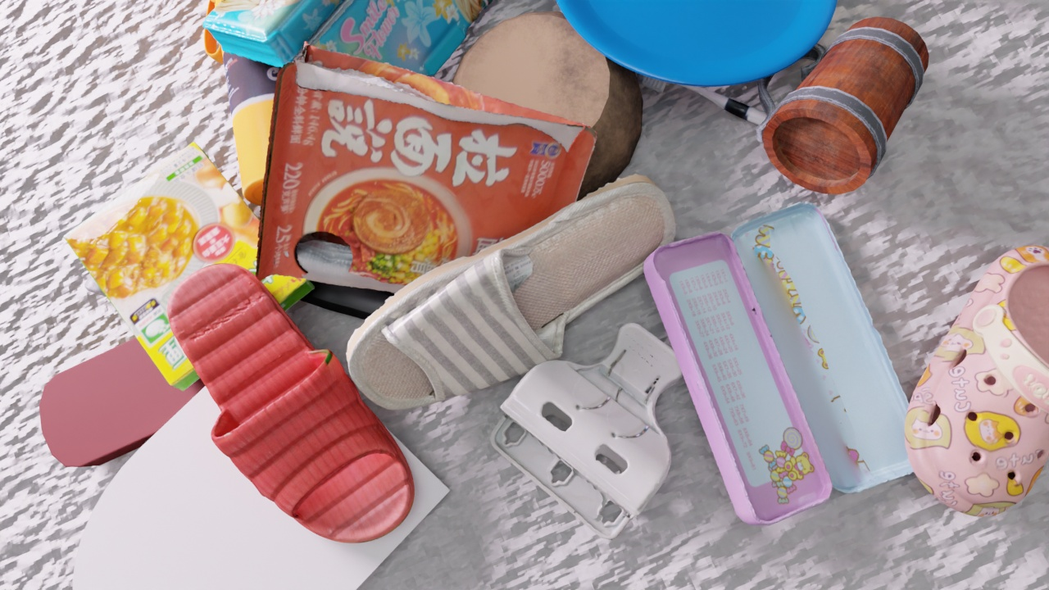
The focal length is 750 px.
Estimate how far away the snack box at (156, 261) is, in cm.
61.5
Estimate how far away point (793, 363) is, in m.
0.533
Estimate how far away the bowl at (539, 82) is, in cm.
60.1
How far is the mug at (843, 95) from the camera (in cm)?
55.7
